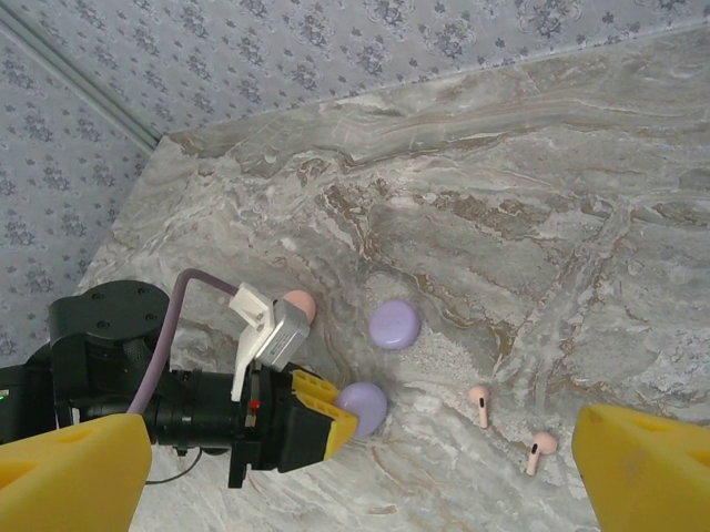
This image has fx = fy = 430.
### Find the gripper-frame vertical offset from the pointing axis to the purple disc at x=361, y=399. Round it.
Move 7 in down.

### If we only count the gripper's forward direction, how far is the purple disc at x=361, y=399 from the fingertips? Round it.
Close to 8 in.

